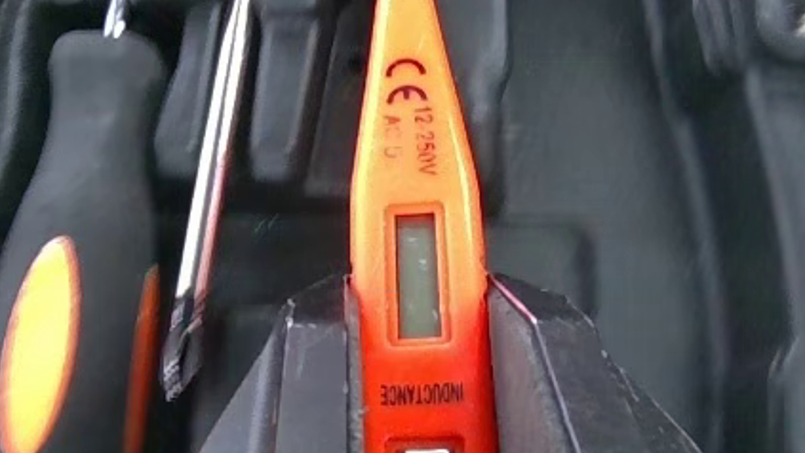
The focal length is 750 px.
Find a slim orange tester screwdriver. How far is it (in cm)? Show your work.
Location: (415, 276)
Edge pixels: (352, 272), (481, 267)
Span in pixels = sqrt((481 - 352)**2 + (272 - 267)**2) = 129 px
True span ~ 1.6 cm
Distance = focal length * true span / span in pixels = 750 * 1.6 / 129 = 9.3 cm
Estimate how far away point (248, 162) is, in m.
0.121
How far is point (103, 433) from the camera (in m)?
0.104
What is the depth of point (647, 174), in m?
0.128
